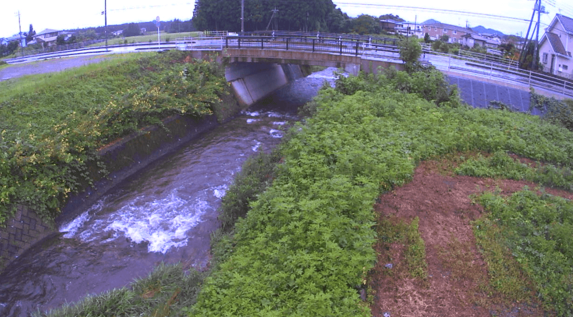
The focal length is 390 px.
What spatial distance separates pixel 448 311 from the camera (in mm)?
6246

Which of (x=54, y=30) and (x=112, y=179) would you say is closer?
(x=112, y=179)

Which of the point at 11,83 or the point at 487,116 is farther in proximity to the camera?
the point at 11,83

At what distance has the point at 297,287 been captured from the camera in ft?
20.3

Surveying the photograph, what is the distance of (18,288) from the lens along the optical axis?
9.90 meters

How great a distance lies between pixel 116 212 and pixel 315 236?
29.3 feet

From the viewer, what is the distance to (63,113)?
16281mm

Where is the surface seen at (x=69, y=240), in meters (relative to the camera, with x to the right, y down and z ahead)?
(-6.61, 2.49, 11.83)

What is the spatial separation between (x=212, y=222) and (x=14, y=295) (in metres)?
5.33

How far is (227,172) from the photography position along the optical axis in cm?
1609

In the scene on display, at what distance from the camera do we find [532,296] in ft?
21.4

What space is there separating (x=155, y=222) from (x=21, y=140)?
5.55 m

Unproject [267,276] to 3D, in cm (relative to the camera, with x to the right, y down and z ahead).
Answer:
(-32, 196, 647)

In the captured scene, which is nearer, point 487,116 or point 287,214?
point 287,214

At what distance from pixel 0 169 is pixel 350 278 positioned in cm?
1138

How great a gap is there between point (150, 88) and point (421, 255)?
55.5 feet

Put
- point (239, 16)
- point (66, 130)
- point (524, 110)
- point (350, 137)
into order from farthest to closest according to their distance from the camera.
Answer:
1. point (239, 16)
2. point (524, 110)
3. point (66, 130)
4. point (350, 137)

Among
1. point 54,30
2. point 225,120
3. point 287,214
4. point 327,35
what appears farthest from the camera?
point 54,30

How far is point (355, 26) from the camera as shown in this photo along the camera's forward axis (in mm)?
62625

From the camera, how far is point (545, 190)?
9.92 m

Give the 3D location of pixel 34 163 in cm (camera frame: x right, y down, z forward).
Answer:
(-808, 16, 1246)

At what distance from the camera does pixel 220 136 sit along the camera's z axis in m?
20.8

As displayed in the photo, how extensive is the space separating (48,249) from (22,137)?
4.77 metres
